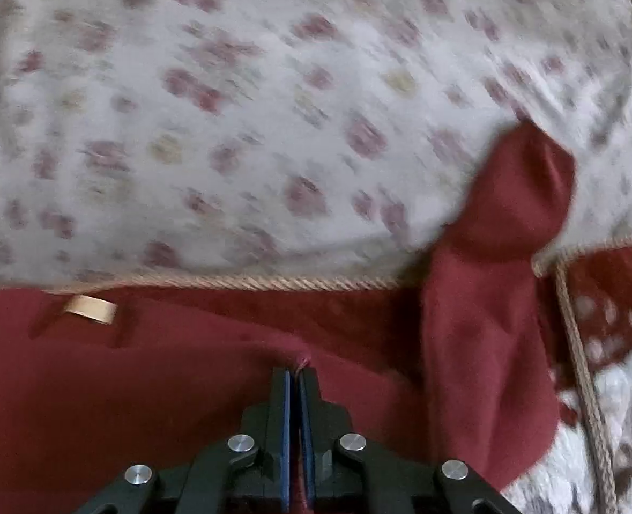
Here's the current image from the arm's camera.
Relative to the camera, the spot at pixel (309,192) sits at a depth of 22.6cm.
The real-world distance between the spot at pixel (412,207) and the spot at pixel (263,342) is approximately 14.1cm.
From the viewpoint of this photo, the spot at pixel (143,199) is 21.8cm away.
In camera coordinates, the spot at pixel (412,207) has a depth of 23.3cm.
